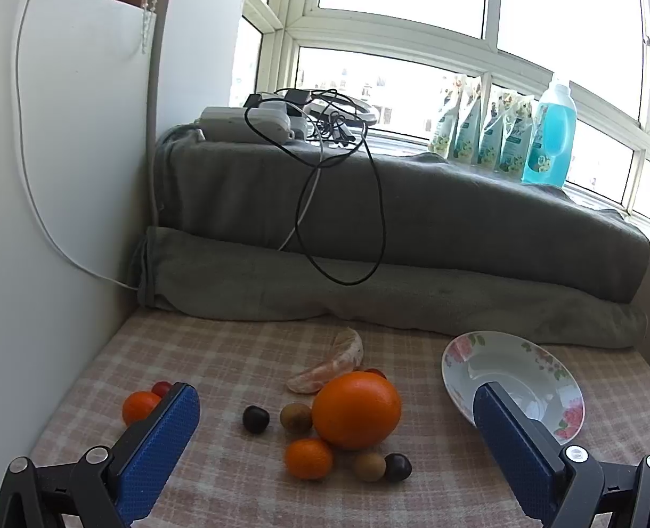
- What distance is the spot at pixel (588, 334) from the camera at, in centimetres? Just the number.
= 38.9
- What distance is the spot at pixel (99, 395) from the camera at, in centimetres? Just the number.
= 25.2
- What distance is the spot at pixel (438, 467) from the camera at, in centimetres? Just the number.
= 23.1
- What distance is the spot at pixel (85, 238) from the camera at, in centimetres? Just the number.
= 29.0
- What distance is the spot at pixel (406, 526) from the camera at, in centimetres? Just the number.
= 17.9
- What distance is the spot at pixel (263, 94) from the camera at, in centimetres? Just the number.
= 43.8
